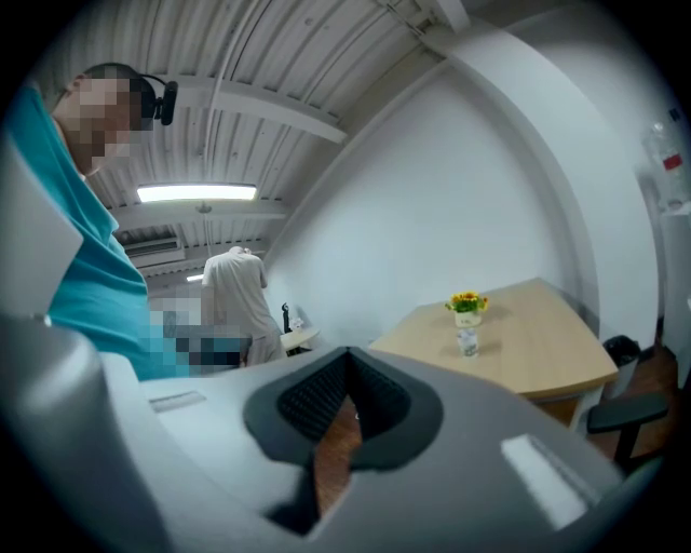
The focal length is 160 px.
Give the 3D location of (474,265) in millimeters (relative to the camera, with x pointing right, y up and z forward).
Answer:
(921, 54, 988)

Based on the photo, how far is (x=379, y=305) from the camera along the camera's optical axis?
1.75 metres

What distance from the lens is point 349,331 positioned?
7.321ft

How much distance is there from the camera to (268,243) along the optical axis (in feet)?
13.53

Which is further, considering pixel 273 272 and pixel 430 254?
pixel 273 272

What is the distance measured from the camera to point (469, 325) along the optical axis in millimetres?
609

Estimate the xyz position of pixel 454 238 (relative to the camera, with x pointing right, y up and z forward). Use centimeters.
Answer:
(80.7, 25.9, 107.2)

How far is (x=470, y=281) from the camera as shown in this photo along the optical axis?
1.03 meters

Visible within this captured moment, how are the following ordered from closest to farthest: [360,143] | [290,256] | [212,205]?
[360,143]
[212,205]
[290,256]

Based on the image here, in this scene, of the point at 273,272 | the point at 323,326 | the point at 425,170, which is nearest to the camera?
the point at 425,170

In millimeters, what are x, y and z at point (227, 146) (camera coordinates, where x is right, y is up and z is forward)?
(-1358, 1448, 1326)

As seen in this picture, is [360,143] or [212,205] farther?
[212,205]

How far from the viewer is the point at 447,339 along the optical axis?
60.5 centimetres

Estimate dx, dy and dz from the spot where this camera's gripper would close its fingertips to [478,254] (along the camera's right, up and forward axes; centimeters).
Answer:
(94.0, 18.2, 84.6)

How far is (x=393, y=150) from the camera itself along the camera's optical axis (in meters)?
1.26

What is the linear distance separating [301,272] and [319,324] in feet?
3.31

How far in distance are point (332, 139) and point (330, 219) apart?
3.206 ft

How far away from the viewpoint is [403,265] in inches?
57.22

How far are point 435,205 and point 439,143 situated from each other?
0.51 meters

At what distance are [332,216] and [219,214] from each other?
66.25 inches

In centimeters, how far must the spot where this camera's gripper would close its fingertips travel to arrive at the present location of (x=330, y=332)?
264.4

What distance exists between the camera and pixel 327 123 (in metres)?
1.30

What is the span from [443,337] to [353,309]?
149.5 cm

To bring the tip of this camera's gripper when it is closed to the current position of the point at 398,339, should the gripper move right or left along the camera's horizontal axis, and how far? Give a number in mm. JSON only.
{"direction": "right", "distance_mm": 296}

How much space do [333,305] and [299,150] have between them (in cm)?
223.7

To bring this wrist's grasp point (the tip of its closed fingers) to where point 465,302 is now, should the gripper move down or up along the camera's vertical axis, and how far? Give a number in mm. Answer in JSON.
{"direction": "down", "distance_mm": 81}

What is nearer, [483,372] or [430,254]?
[483,372]
